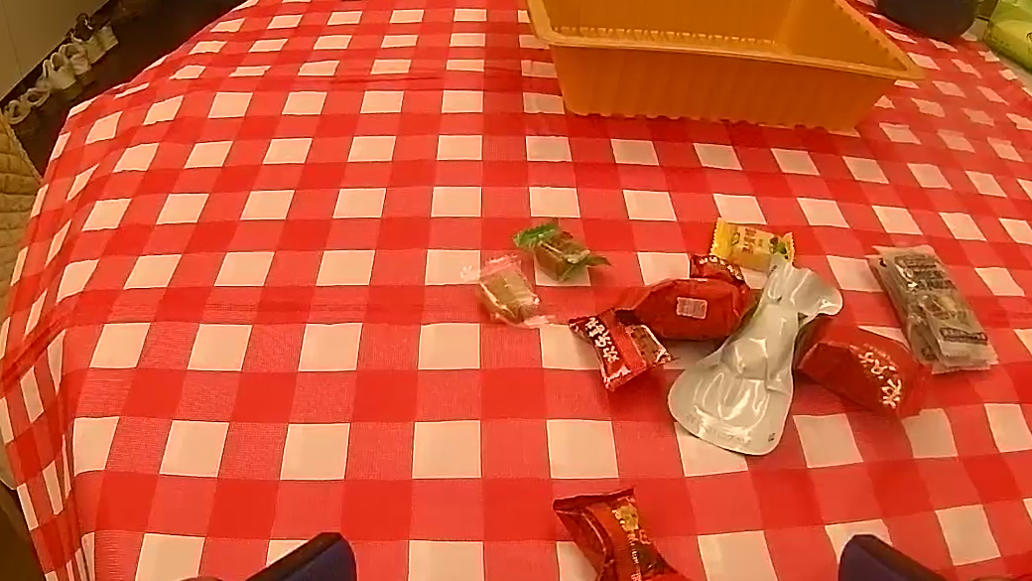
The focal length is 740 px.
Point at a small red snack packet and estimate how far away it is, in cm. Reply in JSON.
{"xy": [604, 522], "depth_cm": 26.3}
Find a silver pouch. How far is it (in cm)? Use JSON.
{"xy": [730, 397], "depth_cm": 31.3}
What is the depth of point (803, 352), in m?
0.333
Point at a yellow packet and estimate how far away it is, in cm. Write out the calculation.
Pixel: (742, 244)
Edges: (713, 239), (793, 256)
Apparent span = sqrt((793 - 713)^2 + (256 - 239)^2) = 82 px
True span: about 4.6 cm
Distance = focal length * true span / apparent span = 740 * 4.6 / 82 = 41.5 cm
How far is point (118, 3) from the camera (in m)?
2.161
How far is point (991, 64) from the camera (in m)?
0.685
